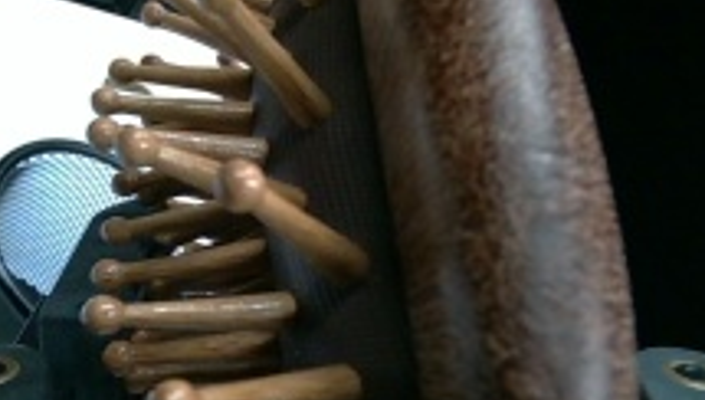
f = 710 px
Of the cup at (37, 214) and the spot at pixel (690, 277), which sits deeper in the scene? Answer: The spot at pixel (690, 277)
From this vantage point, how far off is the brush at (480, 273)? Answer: 5.7 centimeters
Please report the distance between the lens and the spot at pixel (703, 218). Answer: 115.3 centimeters
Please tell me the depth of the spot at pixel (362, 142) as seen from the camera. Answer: 7.5 centimeters
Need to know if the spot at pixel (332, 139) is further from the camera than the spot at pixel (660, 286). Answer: No
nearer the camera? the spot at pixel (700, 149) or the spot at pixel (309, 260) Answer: The spot at pixel (309, 260)
